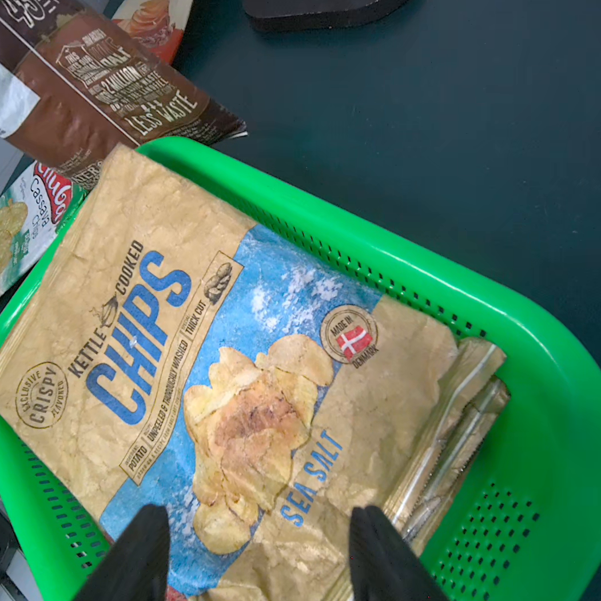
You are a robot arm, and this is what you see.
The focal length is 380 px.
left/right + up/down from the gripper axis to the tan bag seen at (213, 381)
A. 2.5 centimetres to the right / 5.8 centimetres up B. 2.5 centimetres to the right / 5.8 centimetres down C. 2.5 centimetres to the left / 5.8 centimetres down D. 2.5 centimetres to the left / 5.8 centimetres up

C

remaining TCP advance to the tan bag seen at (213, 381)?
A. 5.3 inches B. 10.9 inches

A

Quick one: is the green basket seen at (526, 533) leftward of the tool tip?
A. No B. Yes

A

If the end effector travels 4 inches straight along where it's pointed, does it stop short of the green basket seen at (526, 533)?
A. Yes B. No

B

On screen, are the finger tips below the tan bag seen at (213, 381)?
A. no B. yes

B

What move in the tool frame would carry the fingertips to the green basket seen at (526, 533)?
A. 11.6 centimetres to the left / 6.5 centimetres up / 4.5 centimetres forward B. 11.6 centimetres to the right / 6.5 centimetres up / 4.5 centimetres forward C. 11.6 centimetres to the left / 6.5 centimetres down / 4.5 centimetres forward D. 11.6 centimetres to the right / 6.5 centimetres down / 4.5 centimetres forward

D

